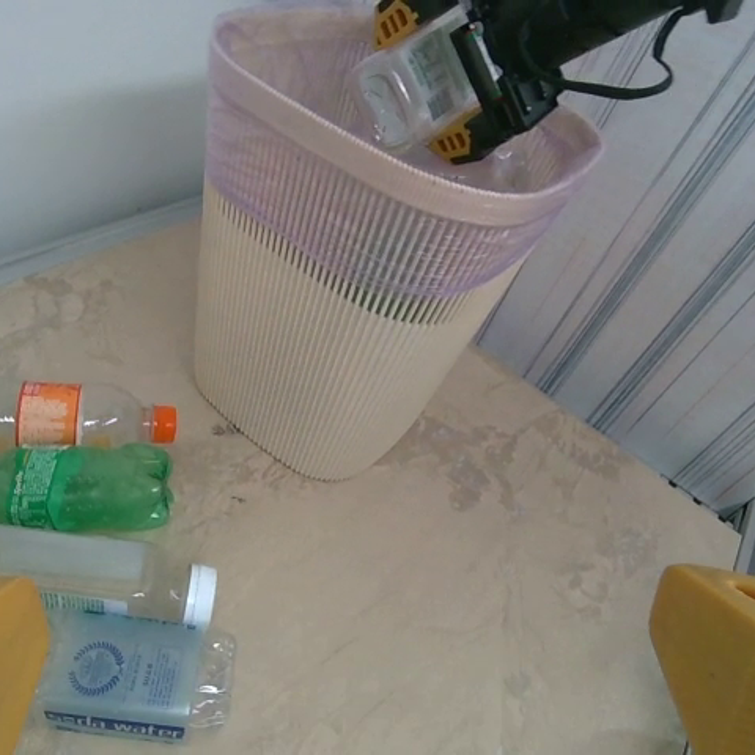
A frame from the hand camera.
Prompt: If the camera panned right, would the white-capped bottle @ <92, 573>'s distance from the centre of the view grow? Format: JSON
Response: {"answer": "yes"}

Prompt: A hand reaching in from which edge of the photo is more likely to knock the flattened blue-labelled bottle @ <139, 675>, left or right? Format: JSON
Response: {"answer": "left"}

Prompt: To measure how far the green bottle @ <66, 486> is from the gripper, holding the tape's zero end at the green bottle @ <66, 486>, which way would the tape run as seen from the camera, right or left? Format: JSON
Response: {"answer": "right"}

